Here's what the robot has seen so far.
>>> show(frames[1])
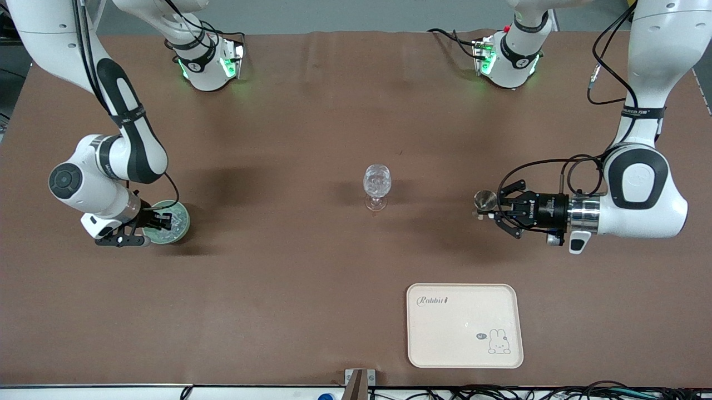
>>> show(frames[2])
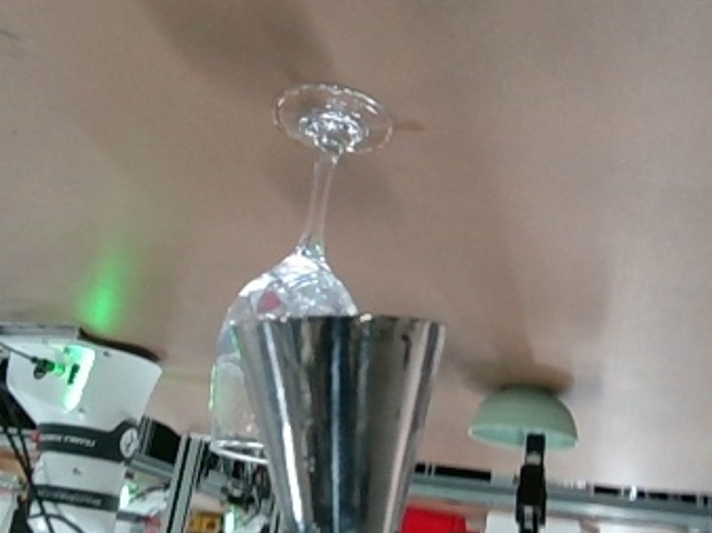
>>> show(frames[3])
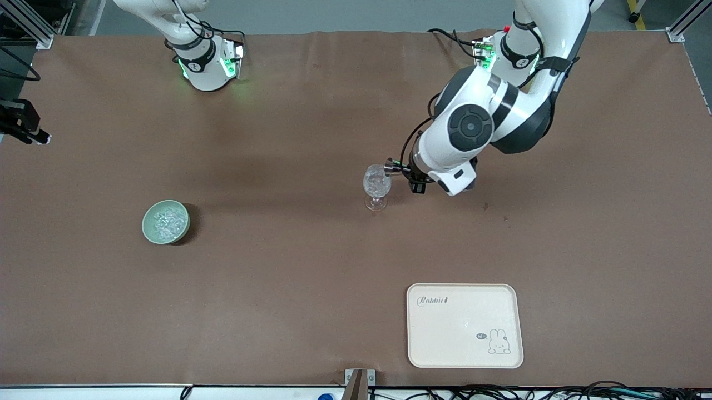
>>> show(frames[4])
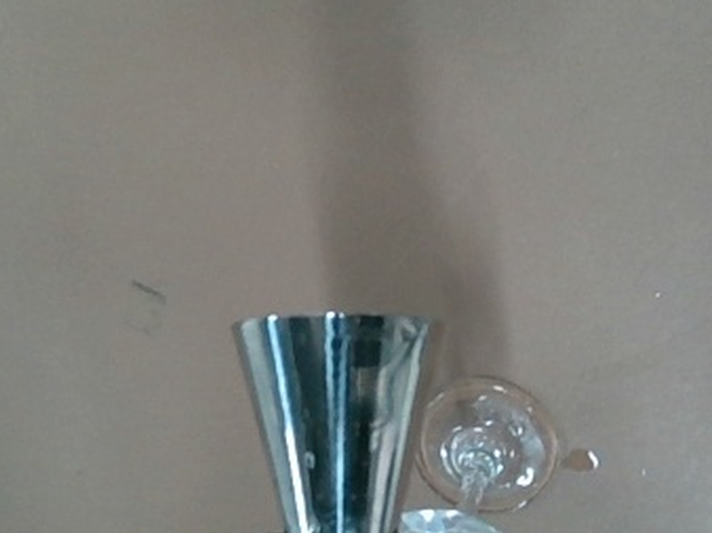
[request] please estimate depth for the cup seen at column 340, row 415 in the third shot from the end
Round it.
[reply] About 14 centimeters.
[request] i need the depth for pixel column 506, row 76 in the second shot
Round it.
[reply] About 42 centimeters.
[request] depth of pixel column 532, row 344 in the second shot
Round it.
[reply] About 82 centimeters.
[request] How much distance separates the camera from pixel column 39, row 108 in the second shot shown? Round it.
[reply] About 52 centimeters.
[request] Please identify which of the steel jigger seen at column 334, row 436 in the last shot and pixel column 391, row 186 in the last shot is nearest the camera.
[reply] The steel jigger seen at column 334, row 436 in the last shot.
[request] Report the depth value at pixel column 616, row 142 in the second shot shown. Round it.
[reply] About 45 centimeters.
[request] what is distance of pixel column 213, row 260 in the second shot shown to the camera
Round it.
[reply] About 73 centimeters.
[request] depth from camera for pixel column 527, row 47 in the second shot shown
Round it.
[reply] About 39 centimeters.
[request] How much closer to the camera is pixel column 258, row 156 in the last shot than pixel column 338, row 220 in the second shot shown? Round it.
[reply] 23 centimeters.
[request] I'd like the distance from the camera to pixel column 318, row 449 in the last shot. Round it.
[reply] About 14 centimeters.
